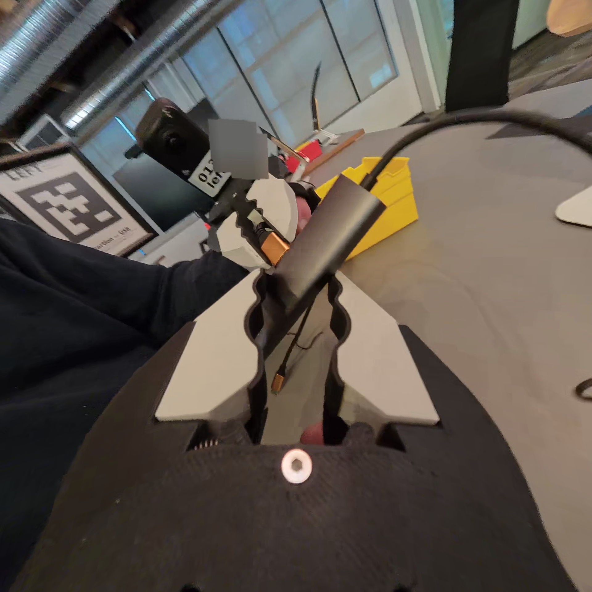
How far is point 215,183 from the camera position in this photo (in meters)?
0.246

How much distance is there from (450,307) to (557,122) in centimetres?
44.8

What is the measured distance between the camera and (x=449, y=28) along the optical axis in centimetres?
386.6

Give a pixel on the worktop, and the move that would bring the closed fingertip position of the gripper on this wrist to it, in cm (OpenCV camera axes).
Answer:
(480, 288), offset (19.0, 0.7, 10.4)

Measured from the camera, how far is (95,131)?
156.65 inches

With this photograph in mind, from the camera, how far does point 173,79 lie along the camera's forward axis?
3.881m

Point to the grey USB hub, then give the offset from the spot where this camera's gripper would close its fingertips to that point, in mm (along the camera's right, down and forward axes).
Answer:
(323,237), offset (13, -14, -32)

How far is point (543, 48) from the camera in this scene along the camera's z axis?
10.862 ft

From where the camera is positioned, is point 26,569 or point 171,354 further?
point 171,354

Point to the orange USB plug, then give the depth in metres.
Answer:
[274, 246], 0.146 metres

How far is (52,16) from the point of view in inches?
86.07

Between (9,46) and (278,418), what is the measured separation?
13.165 ft

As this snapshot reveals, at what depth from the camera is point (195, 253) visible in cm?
463.6

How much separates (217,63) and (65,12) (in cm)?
230.6

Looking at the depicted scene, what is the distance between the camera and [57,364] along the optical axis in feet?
0.980

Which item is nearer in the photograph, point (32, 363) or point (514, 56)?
point (32, 363)

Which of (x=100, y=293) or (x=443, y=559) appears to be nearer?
(x=443, y=559)

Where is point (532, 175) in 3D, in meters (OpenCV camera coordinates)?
(0.332, -0.169, 0.348)

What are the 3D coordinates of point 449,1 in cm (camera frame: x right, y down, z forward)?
(236.7, -453.8, 382.6)

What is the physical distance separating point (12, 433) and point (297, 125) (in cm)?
538.9
